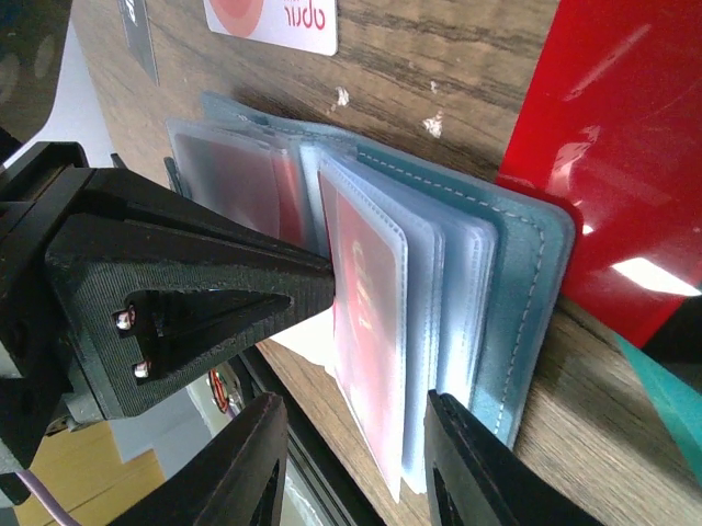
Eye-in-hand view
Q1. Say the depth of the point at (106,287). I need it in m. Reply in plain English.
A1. The range from the camera to the point at (106,287) is 0.108 m.

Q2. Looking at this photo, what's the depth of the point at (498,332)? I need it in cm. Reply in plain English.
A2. The depth of the point at (498,332) is 8.9 cm.

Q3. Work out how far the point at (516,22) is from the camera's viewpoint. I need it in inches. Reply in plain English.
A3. The estimated depth of the point at (516,22) from the camera is 2.7 in.

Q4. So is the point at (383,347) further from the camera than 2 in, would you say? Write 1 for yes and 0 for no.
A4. 1

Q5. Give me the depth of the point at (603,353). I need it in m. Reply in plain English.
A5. The range from the camera to the point at (603,353) is 0.078 m.

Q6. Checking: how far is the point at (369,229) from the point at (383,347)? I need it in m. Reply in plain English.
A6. Measured in 3D, the distance from the point at (369,229) to the point at (383,347) is 0.031 m.

